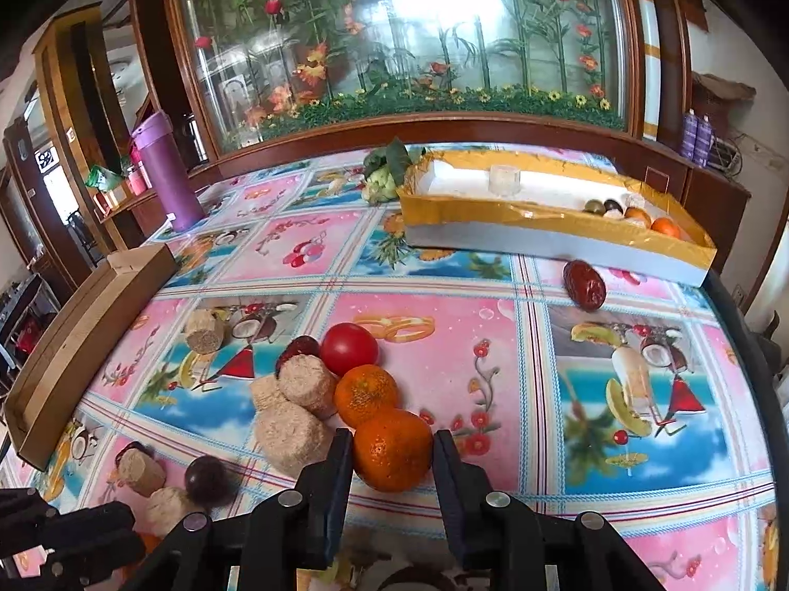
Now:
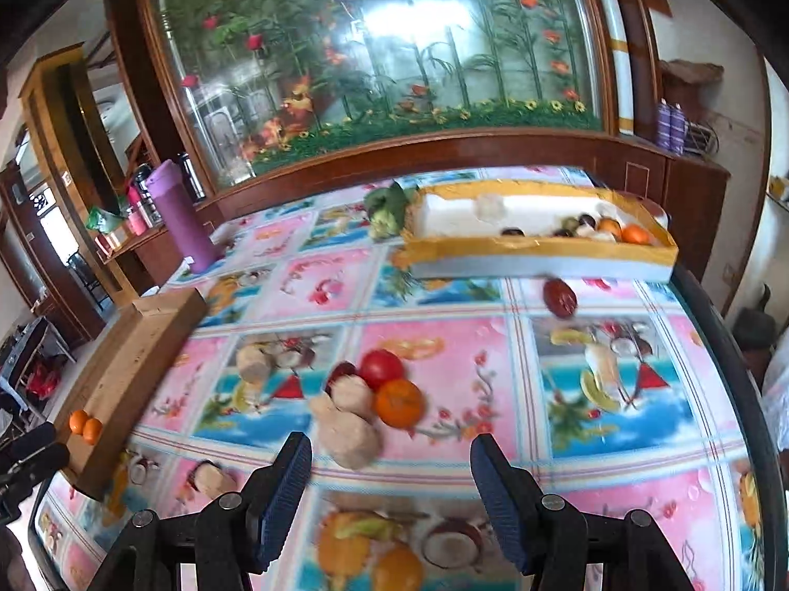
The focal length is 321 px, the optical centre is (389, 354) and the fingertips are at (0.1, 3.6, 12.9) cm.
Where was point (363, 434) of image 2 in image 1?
[310, 433]
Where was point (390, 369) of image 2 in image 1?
[360, 351]
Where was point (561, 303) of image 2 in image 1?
[587, 289]
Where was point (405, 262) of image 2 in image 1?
[400, 227]
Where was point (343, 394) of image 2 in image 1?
[291, 377]
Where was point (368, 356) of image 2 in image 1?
[335, 330]
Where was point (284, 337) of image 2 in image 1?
[246, 302]
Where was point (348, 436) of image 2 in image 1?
[290, 434]
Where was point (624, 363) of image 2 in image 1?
[656, 375]
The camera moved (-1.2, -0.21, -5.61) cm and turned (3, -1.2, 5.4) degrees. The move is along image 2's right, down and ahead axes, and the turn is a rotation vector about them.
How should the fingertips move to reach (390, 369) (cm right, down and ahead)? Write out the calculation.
Match in image 1: (360, 351)
Lens distortion: small
With the camera's turn undone = (360, 351) rotated by (-3, 1.2, -5.4) degrees = (367, 370)
Disparity in x = 367 - 390 = -23 px
Pixels from centre = 367 - 389 = -22 px
Depth = (focal length * move right - pixels from centre * move ahead) / disparity = (321 * (-1.2) - (-22) * (-5.61)) / (-23) = (-385.2 - 123.42) / (-23) = -508.62 / (-23) = 22.1 cm
Right of the camera = (x - centre x) * depth / focal length = (390 - 389) * 22.1 / 321 = 0.1 cm
Down from the camera = (y - centre y) * depth / focal length = (369 - 354) * 22.1 / 321 = 1.0 cm
From the fingertips = (right, down, depth) - fingertips = (0.1, 1.0, 22.1) - (0.1, 3.6, 12.9) = (0.0, -2.6, 9.2) cm
If I closed now, would that point be between the fingertips? no
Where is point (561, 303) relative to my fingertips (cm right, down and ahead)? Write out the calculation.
Match in image 1: (587, 289)
Lens distortion: too large to triangulate
Depth ≈ 23.0 cm
Right of the camera ≈ 13.9 cm
Down from the camera ≈ -4.2 cm
From the fingertips = (right, down, depth) - fingertips = (13.9, -4.2, 23.0) - (0.1, 3.6, 12.9) = (13.8, -7.8, 10.1) cm
If I closed now, would that point be between the fingertips? no
